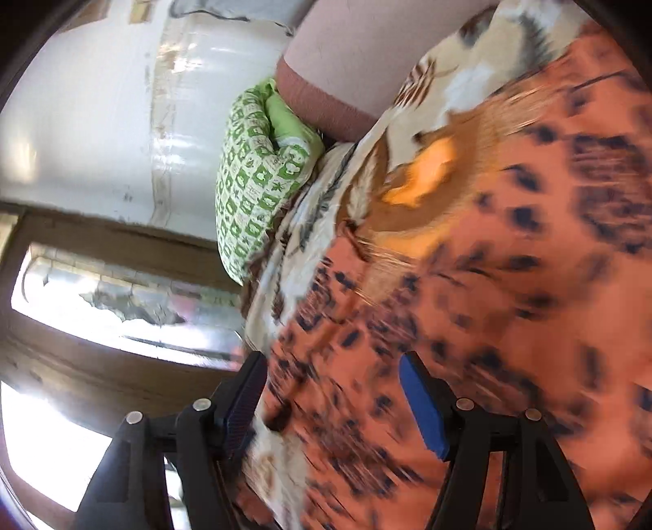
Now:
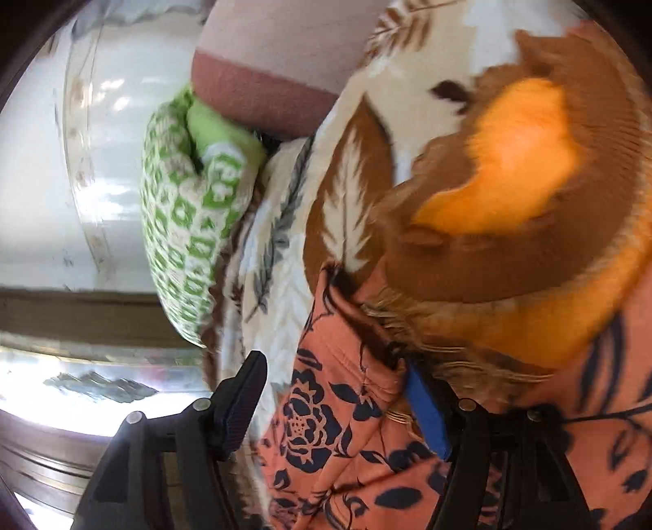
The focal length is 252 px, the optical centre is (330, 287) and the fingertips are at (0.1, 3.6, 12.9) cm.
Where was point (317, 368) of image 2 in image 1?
[327, 267]
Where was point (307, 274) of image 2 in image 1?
[335, 227]
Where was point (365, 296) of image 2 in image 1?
[359, 233]
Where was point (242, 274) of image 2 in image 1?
[292, 226]
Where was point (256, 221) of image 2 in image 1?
[309, 192]
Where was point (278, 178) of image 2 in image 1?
[329, 167]
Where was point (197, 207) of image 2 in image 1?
[273, 175]
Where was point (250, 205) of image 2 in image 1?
[308, 181]
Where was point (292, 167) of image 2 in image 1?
[340, 163]
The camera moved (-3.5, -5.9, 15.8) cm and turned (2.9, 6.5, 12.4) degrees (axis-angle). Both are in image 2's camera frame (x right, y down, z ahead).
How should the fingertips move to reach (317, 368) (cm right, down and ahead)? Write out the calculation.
Match in image 1: (327, 267)
Lens distortion: small
With the camera's turn undone = (327, 267) rotated by (-2.9, -6.5, -12.4) degrees = (296, 284)
Disparity in y = 284 - 368 = -84 px
Pixels from centre = 284 - 287 = -3 px
Depth = (focal length × move down - pixels from centre × move ahead) / disparity = (252 × (-5.9) - (-3) × 15.8) / (-84) = (-1486.8 - (-47.4)) / (-84) = -1439.4 / (-84) = 17.1 cm
Right of the camera ≈ -0.9 cm
Down from the camera ≈ 5.7 cm
Offset = (right, down, depth) - fingertips = (-0.9, 5.7, 17.1) - (0.1, 3.6, 12.9) = (-1.0, 2.1, 4.2) cm
Between the fingers? no
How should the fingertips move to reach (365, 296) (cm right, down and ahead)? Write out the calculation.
Match in image 1: (359, 233)
Lens distortion: small
With the camera's turn undone = (359, 233) rotated by (-2.9, -6.5, -12.4) degrees = (320, 244)
Disparity in y = 244 - 296 = -52 px
Pixels from centre = 244 - 287 = -43 px
Depth = (focal length × move down - pixels from centre × move ahead) / disparity = (252 × (-5.9) - (-43) × 15.8) / (-52) = (-1486.8 - (-679.4)) / (-52) = -807.4 / (-52) = 15.5 cm
Right of the camera = (x - centre x) × depth / focal length = (365 - 330) × 15.5 / 252 = 2.2 cm
Down from the camera = (y - centre y) × depth / focal length = (296 - 287) × 15.5 / 252 = 0.6 cm
Offset = (right, down, depth) - fingertips = (2.2, 0.6, 15.5) - (0.1, 3.6, 12.9) = (2.1, -3.0, 2.6) cm
Between the fingers? no
